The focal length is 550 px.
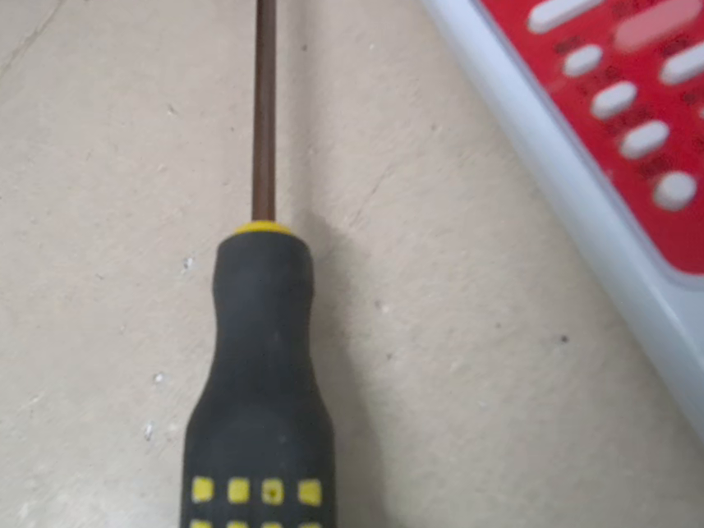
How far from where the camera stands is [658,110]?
0.105 metres

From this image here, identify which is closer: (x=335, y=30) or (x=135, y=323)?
(x=135, y=323)

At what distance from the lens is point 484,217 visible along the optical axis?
12.1 cm

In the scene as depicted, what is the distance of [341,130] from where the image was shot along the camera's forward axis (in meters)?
0.133

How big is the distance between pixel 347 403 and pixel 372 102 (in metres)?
0.066

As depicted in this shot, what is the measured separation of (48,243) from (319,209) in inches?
2.83

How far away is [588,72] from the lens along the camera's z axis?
11.0 cm

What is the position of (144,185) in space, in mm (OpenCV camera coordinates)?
(-53, -19, 136)

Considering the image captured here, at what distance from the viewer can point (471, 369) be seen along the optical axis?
11.0 centimetres

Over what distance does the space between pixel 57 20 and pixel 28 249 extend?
0.244 feet

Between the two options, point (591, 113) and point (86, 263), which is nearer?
point (591, 113)

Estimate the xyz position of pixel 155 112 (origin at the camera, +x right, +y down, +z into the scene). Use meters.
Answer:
(-0.053, -0.038, 0.143)

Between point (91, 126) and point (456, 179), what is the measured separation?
0.098m

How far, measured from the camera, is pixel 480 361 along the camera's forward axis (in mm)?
111

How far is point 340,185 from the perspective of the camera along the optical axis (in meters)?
0.128

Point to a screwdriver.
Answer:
(262, 399)

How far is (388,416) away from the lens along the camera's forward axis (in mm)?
109

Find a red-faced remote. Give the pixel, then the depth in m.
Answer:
(697, 66), 0.105 m

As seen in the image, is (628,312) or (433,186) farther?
(433,186)
